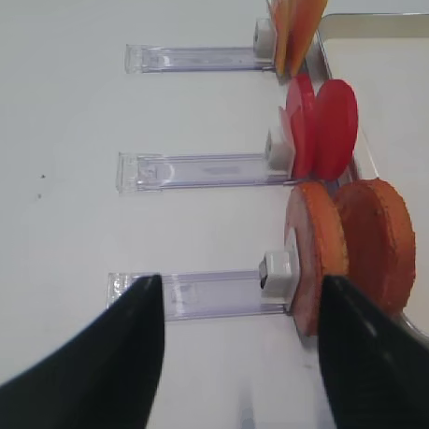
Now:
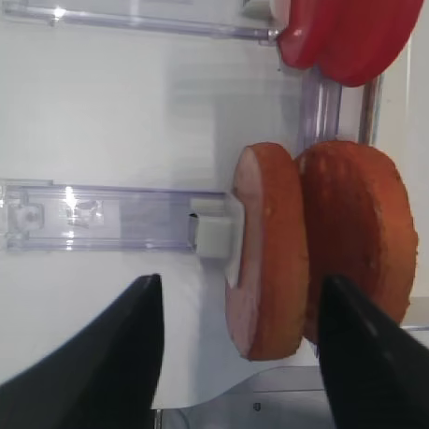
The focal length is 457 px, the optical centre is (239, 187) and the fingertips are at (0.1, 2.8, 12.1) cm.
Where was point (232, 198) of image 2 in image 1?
[287, 236]
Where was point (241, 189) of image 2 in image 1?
[292, 223]
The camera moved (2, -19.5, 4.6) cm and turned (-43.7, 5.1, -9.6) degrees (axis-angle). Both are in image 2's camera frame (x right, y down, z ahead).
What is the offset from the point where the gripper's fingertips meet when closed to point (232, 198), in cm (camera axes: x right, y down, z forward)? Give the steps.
Match in image 1: (287, 236)
Lens distortion: small
Without the rotation = (287, 236) rotated by (43.7, -5.1, 9.6) degrees = (275, -155)
Parallax in y = -155 - 198 = -353 px
Pixels from centre = -155 - 187 = -342 px
Depth = (focal length × move down - pixels from centre × move ahead) / parallax = (457 × (-19.5) - (-342) × 4.6) / (-353) = (-8911.5 - (-1573.2)) / (-353) = -7338.3 / (-353) = 20.8 cm
Right of the camera = (x - centre x) × depth / focal length = (232 - 239) × 20.8 / 457 = -0.3 cm
Down from the camera = (y - centre y) × depth / focal length = (198 - 187) × 20.8 / 457 = 0.5 cm
From the fingertips = (right, down, depth) - fingertips = (-0.3, 0.5, 20.8) - (0.1, 2.8, 12.1) = (-0.4, -2.3, 8.7) cm
Between the fingers? no
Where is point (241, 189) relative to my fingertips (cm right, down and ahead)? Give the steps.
Match in image 1: (292, 223)
Lens distortion: small
Without the rotation = (292, 223) rotated by (43.7, -5.1, 9.6) degrees = (285, -174)
Parallax in y = -174 - 189 = -363 px
Pixels from centre = -174 - 187 = -361 px
Depth = (focal length × move down - pixels from centre × move ahead) / parallax = (457 × (-19.5) - (-361) × 4.6) / (-363) = (-8911.5 - (-1660.6)) / (-363) = -7250.9 / (-363) = 20.0 cm
Right of the camera = (x - centre x) × depth / focal length = (241 - 239) × 20.0 / 457 = 0.1 cm
Down from the camera = (y - centre y) × depth / focal length = (189 - 187) × 20.0 / 457 = 0.1 cm
From the fingertips = (right, down, depth) - fingertips = (0.1, 0.1, 20.0) - (0.1, 2.8, 12.1) = (0.0, -2.7, 7.9) cm
Between the fingers? no
